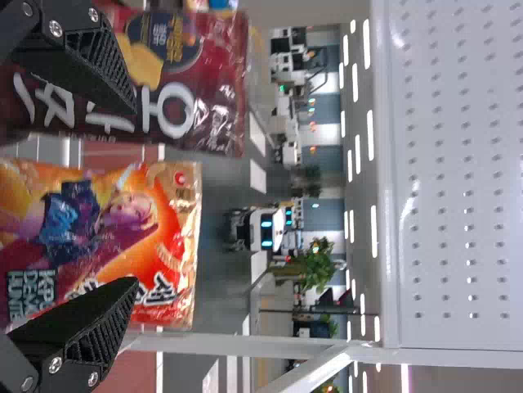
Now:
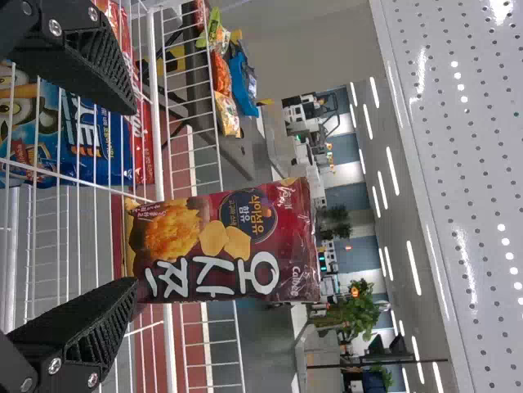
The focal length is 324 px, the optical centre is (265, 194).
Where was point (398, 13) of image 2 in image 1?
out of view
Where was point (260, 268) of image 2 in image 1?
[170, 103]
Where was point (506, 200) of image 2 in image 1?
[477, 60]
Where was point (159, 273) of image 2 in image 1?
[36, 87]
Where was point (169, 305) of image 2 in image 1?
[68, 158]
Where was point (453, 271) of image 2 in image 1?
[400, 136]
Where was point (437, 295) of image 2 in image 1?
[377, 162]
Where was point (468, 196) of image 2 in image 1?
[435, 51]
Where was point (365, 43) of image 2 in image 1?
out of view
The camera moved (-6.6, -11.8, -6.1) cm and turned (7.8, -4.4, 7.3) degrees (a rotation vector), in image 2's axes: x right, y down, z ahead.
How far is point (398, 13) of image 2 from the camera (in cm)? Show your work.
In image 1: out of view, so can't triangulate
Depth by eye ≈ 42.7 cm
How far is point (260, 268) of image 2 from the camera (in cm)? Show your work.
In image 1: (170, 103)
Lens distortion: small
Without the rotation = (170, 103) rotated by (-7.8, 4.4, -7.3) degrees = (191, 161)
Disparity in y = 161 - 268 = -107 px
Pixels from centre = 161 - 194 = -33 px
Depth = (focal length × move down - pixels from centre × move ahead) / disparity = (324 × (-11.8) - (-33) × (-6.1)) / (-107) = (-3823.2 - 201.3) / (-107) = -4024.5 / (-107) = 37.6 cm
